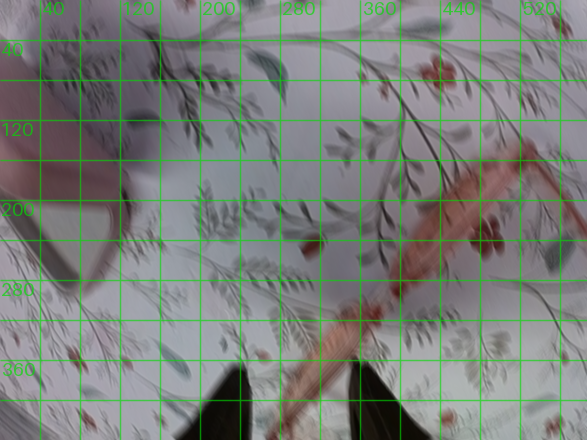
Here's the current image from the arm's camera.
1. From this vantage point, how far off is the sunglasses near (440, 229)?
around 0.123m
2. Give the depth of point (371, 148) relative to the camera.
around 0.124m
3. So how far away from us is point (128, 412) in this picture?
around 0.159m
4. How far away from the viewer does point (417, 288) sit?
around 0.129m
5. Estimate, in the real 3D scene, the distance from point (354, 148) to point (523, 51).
around 0.102m
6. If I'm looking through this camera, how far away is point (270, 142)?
around 0.128m
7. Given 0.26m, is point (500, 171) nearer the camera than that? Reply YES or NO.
YES
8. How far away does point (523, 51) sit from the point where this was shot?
around 0.109m
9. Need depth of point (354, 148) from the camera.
around 0.125m
